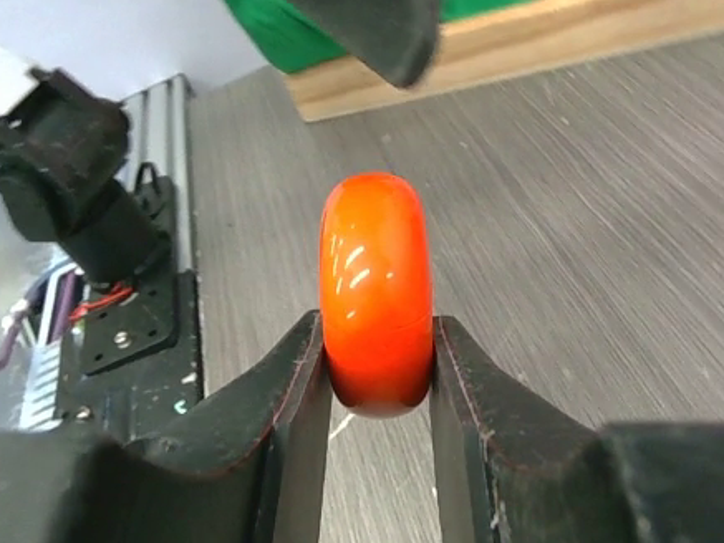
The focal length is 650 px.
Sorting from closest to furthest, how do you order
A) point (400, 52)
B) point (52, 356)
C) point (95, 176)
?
point (400, 52), point (95, 176), point (52, 356)

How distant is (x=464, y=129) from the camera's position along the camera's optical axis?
1.584 ft

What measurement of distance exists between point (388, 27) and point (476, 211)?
0.29 meters

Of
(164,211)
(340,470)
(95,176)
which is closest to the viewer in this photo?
(340,470)

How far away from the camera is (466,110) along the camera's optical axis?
49.9cm

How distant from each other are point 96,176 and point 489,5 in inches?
14.11

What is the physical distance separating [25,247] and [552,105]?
1.540 ft

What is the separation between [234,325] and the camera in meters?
0.43

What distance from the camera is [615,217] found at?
0.38m

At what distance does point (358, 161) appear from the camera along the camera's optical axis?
19.87 inches

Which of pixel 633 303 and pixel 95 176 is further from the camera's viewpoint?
pixel 95 176

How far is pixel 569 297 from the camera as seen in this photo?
35.0 cm

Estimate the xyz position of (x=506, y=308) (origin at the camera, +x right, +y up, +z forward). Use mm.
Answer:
(80, -21, 360)

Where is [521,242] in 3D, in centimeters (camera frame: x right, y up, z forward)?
(9.6, 1.8, 38.8)

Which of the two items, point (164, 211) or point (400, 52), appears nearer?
point (400, 52)

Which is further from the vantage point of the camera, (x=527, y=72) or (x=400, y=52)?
(x=527, y=72)

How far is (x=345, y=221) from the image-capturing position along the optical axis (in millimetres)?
119

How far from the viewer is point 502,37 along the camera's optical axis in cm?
48.1

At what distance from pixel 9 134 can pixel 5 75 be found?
3.9cm

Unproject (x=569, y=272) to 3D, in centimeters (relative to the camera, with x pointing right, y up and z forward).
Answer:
(11.7, 0.0, 36.1)

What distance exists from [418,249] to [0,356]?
0.47 meters

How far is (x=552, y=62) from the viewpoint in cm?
49.2

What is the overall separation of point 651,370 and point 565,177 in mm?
151
